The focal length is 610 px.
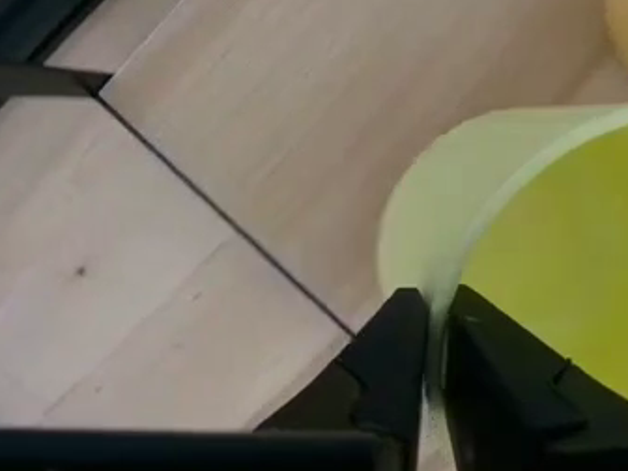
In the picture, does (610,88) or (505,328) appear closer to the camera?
(505,328)

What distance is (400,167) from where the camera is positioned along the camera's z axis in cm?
19.6

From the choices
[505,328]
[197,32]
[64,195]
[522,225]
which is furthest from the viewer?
[64,195]

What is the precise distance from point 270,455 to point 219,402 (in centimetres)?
23.8

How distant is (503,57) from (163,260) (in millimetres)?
154

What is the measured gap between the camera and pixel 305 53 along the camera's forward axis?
0.193 meters

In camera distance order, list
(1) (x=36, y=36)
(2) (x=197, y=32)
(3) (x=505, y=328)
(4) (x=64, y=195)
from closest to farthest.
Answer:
(3) (x=505, y=328), (2) (x=197, y=32), (1) (x=36, y=36), (4) (x=64, y=195)

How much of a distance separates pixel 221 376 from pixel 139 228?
70 millimetres

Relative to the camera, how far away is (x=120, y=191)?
249 mm

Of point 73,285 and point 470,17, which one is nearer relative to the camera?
point 470,17

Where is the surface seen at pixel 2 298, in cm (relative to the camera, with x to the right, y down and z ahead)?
(-12.6, 2.5, 26.3)

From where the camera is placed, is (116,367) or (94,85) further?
(116,367)

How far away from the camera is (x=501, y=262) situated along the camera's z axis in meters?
0.173

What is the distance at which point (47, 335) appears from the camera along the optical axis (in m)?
0.264

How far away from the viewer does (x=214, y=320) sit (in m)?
0.257

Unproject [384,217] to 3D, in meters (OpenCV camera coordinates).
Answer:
(0.023, -0.006, 0.195)

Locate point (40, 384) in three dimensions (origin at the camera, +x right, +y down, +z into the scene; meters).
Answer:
(-0.114, 0.062, 0.268)

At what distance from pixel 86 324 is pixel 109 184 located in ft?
0.196

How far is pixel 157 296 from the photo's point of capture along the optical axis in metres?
0.257

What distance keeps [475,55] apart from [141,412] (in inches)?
7.79

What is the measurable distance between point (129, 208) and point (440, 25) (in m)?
0.141

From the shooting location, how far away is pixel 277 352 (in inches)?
10.13

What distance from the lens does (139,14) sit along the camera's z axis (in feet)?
0.769
